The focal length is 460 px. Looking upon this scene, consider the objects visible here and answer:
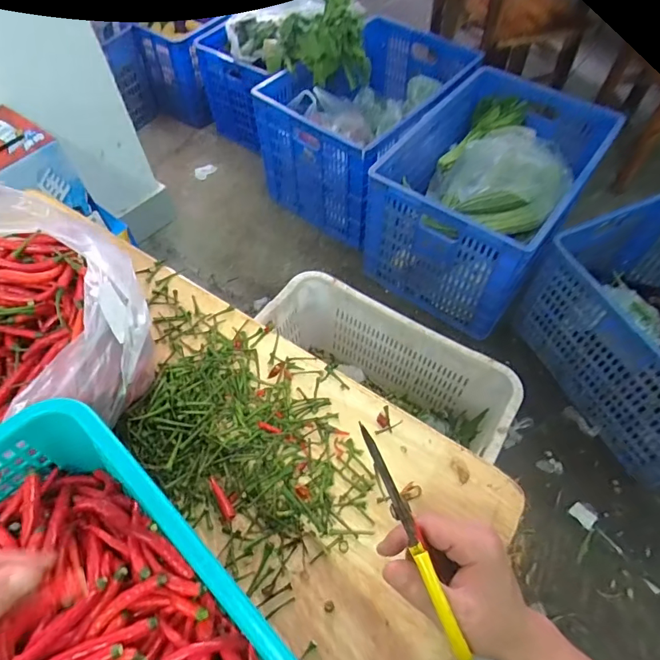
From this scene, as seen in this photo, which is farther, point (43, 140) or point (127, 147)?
point (127, 147)

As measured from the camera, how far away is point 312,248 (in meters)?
1.607

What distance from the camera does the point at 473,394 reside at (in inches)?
44.52

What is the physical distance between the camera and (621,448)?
1202 millimetres

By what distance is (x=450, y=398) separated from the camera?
1194 mm

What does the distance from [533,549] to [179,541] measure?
3.269ft

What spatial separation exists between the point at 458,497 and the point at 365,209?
106.9 cm

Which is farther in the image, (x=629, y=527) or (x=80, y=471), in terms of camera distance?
(x=629, y=527)

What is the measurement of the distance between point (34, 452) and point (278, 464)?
0.679ft

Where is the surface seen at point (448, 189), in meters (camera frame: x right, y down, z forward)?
(0.367, -0.434, 1.423)

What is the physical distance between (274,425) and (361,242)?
1141 millimetres

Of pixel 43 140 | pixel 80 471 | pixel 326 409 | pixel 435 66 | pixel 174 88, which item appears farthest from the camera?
pixel 174 88

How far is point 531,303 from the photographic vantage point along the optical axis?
1361 mm

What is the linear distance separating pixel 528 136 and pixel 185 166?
1305mm

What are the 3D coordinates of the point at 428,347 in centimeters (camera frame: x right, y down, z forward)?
(23.8, 4.2, 111.2)

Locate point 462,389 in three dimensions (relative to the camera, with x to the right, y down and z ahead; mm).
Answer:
(328, 148, 1142)

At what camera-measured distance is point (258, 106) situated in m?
1.469

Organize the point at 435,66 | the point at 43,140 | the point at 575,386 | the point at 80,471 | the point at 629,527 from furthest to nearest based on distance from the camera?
the point at 435,66, the point at 575,386, the point at 629,527, the point at 43,140, the point at 80,471

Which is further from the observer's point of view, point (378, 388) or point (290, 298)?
point (378, 388)

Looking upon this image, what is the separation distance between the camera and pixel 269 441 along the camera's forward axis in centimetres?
45.9

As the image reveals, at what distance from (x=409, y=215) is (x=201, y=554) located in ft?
3.606

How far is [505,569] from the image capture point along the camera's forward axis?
1.103 ft

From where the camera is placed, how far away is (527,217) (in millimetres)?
1262
